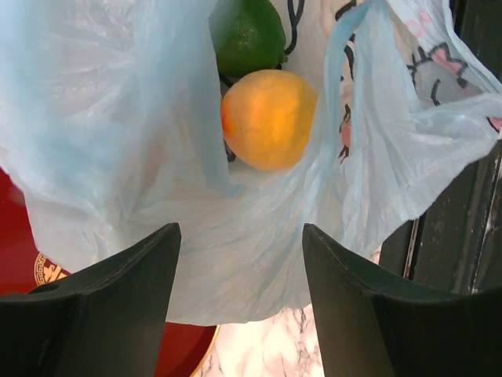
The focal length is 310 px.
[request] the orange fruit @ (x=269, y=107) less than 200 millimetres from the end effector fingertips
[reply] Yes.
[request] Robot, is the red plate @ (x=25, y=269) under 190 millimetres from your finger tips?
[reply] No.
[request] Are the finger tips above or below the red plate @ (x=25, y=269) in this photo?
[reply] In the photo, the finger tips are above the red plate @ (x=25, y=269).
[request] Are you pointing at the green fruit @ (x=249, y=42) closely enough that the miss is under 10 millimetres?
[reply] No.
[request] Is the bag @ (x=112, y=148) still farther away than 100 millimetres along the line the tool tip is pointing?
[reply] No.
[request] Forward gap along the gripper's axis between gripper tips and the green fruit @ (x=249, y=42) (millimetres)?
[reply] Roughly 144 millimetres ahead of the tips.
